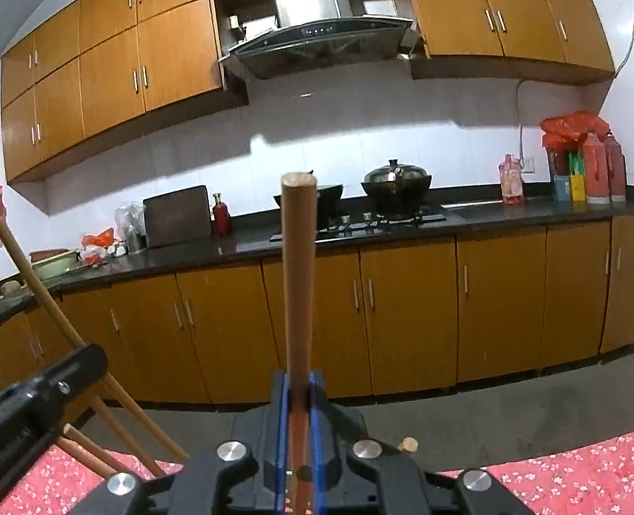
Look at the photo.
**Question:** Is the point at 60,135 or is the point at 334,24 the farther one from the camera?
a. the point at 334,24
b. the point at 60,135
**Answer:** b.

**Question:** What's the camera depth reading for the point at 63,101?
a. 1.50 m
b. 6.70 m
c. 0.71 m
d. 3.17 m
**Answer:** a.

**Question:** I want to know how far the point at 381,251 is from the camera.
a. 0.65 m
b. 1.33 m
**Answer:** b.

**Question:** Which sits in front relative to the camera, the point at 567,124 or the point at 570,256?
a. the point at 567,124
b. the point at 570,256
**Answer:** b.

